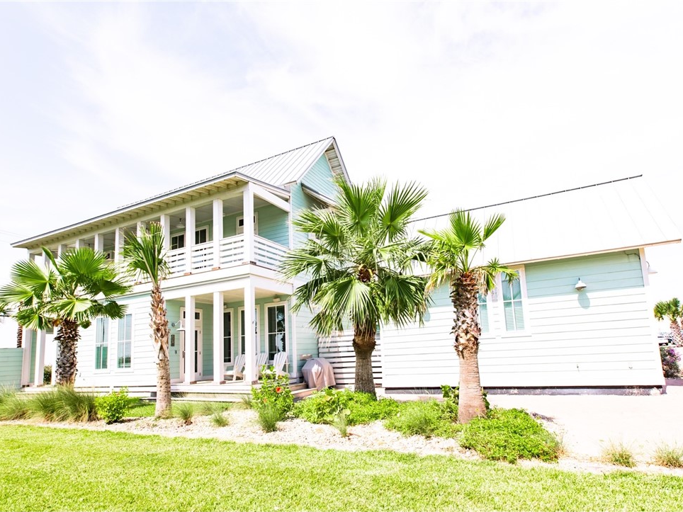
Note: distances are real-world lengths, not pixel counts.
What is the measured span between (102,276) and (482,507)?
11.4 metres

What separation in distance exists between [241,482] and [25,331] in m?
17.8

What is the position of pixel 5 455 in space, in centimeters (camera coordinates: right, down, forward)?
(-517, 307, 641)

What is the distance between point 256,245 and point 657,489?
11459 millimetres

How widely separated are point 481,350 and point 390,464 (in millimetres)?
7396

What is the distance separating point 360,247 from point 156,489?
591 cm

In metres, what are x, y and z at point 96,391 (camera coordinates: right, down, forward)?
(-6.50, 3.60, 11.13)

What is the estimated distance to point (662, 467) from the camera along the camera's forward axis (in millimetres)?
5017

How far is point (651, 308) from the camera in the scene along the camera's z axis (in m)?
10.5

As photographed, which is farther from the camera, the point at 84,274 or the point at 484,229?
the point at 84,274

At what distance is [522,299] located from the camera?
1185cm

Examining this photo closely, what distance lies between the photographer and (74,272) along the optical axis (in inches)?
464

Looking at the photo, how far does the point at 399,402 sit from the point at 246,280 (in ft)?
19.5

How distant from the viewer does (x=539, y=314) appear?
11608 mm

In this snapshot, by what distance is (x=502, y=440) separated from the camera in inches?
224

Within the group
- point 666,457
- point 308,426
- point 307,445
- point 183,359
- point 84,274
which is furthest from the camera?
point 183,359

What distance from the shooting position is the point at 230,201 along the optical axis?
48.7 ft

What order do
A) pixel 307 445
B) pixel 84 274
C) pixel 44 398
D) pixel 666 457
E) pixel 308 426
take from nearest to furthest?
pixel 666 457
pixel 307 445
pixel 308 426
pixel 44 398
pixel 84 274

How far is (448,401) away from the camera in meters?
7.65

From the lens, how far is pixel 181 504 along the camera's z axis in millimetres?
4171

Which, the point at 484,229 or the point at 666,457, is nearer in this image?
the point at 666,457

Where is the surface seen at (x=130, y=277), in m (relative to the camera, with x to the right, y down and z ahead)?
(-7.66, 0.80, 15.27)

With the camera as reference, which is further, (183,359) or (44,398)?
(183,359)
